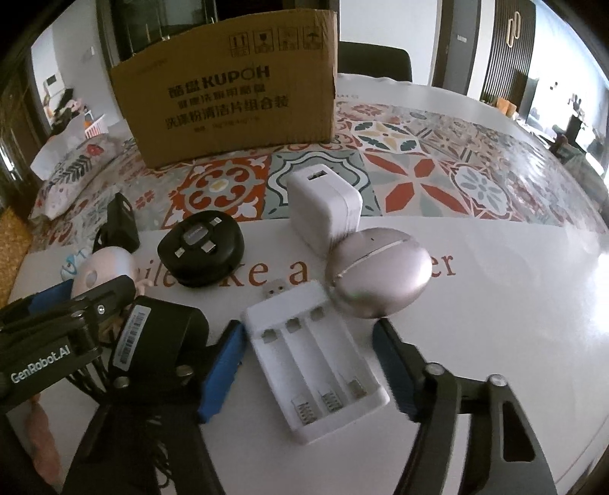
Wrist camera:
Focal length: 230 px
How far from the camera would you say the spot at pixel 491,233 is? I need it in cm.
15.9

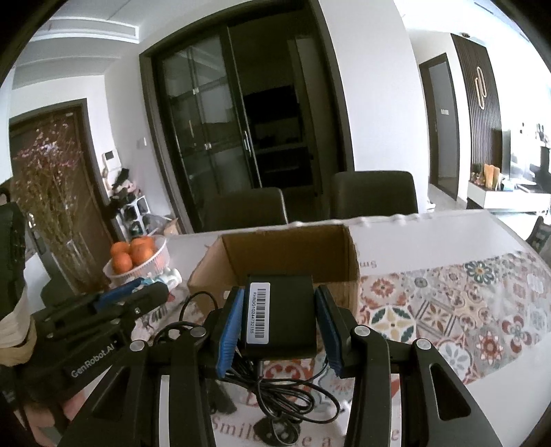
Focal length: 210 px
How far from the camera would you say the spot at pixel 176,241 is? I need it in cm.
79.1

